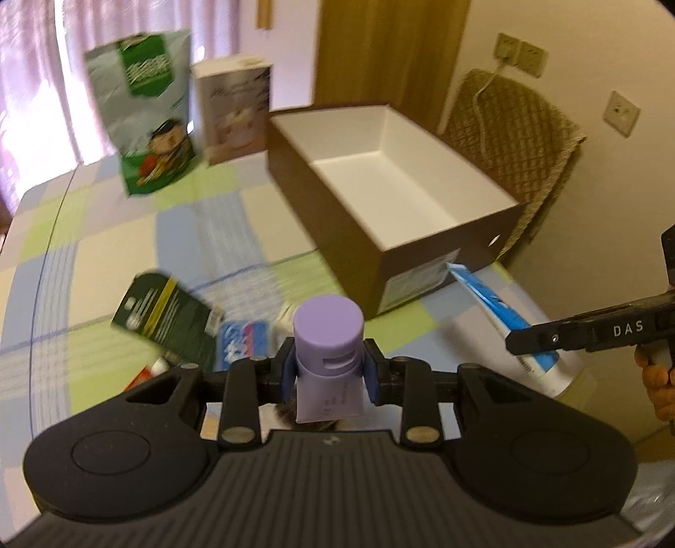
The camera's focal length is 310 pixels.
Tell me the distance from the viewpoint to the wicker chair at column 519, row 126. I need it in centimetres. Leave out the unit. 65.2
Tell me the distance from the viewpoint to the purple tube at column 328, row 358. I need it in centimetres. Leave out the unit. 11.8
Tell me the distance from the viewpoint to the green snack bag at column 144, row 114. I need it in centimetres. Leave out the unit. 37.3
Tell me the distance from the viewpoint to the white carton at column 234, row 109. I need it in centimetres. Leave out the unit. 46.9
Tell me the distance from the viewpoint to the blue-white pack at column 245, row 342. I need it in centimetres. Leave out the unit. 28.4
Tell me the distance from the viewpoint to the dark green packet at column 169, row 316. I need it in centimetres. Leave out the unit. 27.0
